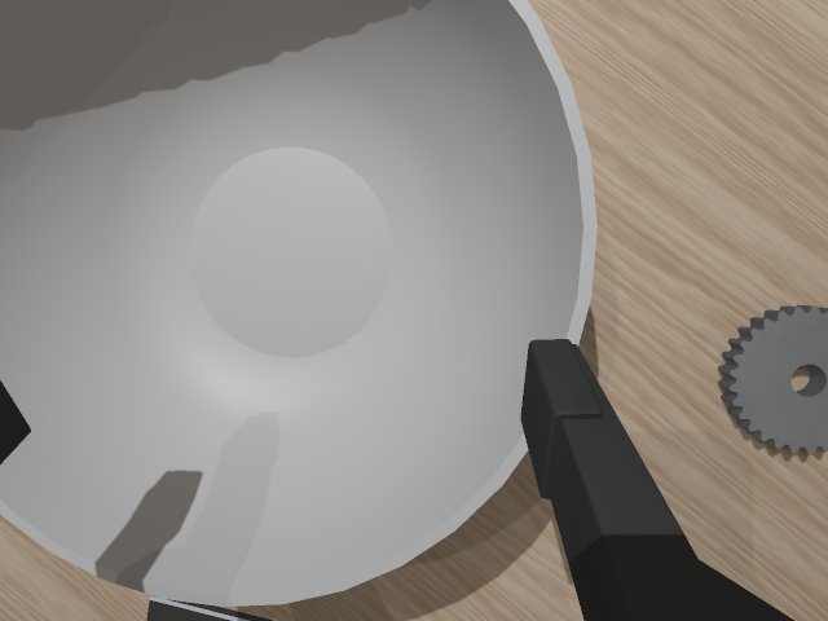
How far laterally do the gripper fingers have to travel to be aligned with the gear near (770, 377)? -> right by 0.143m
Is the bowl near (277, 280) within 0.05m of the gripper's line of approach? -> yes
Left or right: which way must the jaws travel to line up with point (410, 503)? -> right
